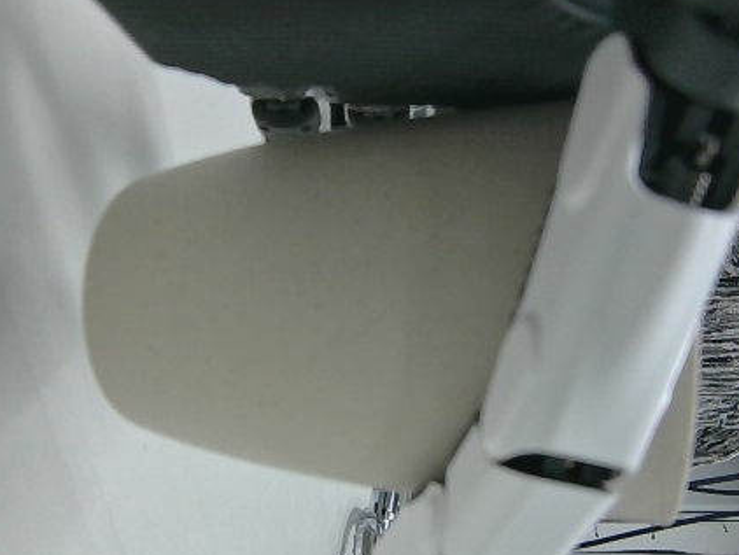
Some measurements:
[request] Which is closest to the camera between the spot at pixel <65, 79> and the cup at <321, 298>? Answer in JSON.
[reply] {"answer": "cup at <321, 298>"}
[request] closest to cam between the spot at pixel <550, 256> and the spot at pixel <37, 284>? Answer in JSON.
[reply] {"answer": "spot at pixel <550, 256>"}
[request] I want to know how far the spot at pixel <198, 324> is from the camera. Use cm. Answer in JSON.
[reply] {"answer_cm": 13.3}
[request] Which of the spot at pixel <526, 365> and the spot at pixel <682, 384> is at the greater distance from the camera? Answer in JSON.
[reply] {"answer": "spot at pixel <682, 384>"}
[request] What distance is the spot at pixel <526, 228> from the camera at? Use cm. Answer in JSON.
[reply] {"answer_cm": 11.1}
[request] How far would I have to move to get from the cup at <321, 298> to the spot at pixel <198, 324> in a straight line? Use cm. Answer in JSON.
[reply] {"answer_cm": 2.4}
